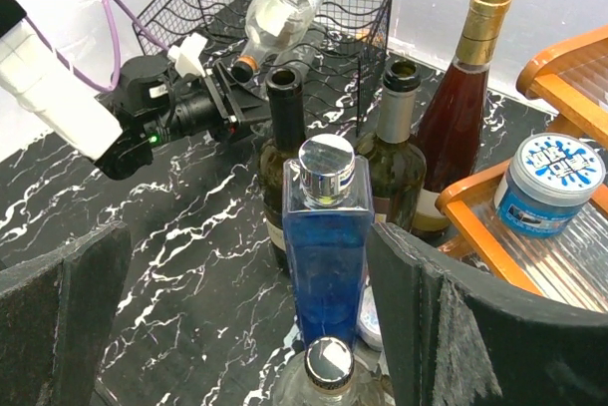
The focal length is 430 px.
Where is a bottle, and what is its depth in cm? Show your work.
Location: (452, 121)
Edge pixels: (431, 102), (481, 113)
Span in the image = sqrt((481 - 431)**2 + (113 - 102)**2) = 51 px
Physical span ~ 4.6 cm
Depth = focal length * physical span / span in the image = 430 * 4.6 / 51 = 38.8 cm
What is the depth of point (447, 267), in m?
0.10
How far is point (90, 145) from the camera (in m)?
0.49
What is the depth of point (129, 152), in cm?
53.6
